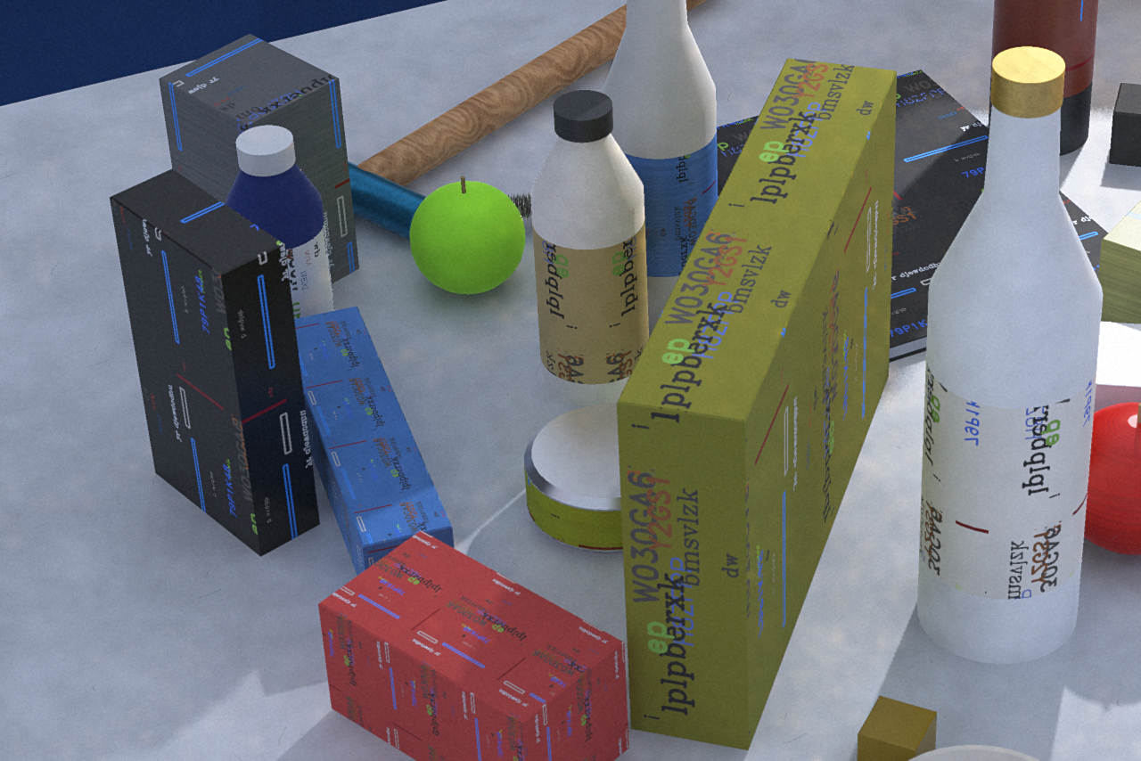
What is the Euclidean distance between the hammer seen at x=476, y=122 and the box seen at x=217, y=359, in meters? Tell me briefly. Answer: That's roughly 0.40 m.
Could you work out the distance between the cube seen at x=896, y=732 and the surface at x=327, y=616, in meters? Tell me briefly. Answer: Roughly 0.26 m in a straight line.
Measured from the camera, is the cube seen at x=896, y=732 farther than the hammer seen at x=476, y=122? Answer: no
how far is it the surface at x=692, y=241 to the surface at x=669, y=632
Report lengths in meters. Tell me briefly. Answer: Roughly 0.32 m in a straight line.
